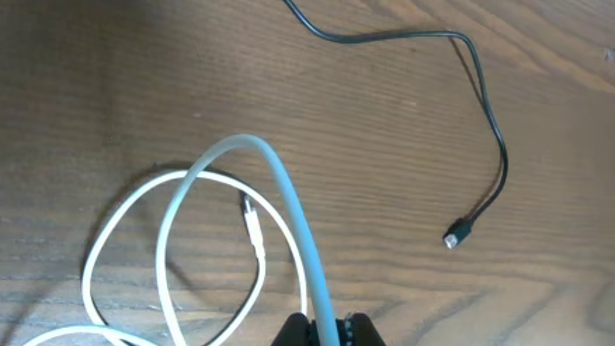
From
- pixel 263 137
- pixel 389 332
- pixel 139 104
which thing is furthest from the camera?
pixel 389 332

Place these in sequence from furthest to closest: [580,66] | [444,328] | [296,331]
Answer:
[580,66]
[444,328]
[296,331]

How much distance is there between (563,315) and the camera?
37.7cm

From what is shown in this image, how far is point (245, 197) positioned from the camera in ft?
0.766

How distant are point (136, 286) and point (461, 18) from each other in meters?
0.277

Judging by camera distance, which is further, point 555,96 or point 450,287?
point 555,96

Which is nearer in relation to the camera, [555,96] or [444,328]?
[444,328]

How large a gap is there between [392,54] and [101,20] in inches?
6.65

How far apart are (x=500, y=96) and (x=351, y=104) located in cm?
14.6

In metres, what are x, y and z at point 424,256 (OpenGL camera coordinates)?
(0.077, -0.055, -0.297)

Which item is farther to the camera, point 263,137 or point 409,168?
point 409,168

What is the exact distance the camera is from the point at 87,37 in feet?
0.659

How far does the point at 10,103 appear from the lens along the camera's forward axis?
0.185 m

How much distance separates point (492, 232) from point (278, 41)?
210 millimetres

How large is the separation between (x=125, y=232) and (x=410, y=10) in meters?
0.223

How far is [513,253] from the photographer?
34.6cm

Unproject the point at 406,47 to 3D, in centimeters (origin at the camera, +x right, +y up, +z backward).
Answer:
(6.5, 8.3, -29.8)

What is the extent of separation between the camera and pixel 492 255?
333mm

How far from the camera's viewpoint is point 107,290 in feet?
0.654

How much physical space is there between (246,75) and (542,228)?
10.93 inches

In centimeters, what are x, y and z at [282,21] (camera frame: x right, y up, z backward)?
(-1.3, 8.2, -25.1)

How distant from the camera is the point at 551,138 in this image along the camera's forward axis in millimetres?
380

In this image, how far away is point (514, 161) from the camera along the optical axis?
35.3cm
